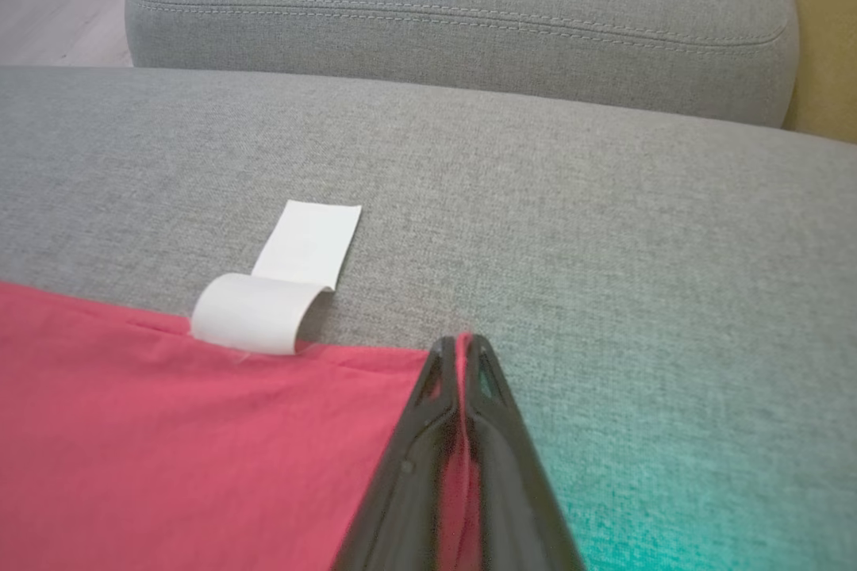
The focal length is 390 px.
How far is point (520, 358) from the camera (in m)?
0.100
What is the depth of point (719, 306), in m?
0.109
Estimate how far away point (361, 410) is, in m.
0.092
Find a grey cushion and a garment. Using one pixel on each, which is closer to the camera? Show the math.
Grey cushion: pixel (679, 56), depth ≈ 24.2 cm
Garment: pixel (157, 450), depth ≈ 8.6 cm
Depths: 8.6 < 24.2
Answer: garment
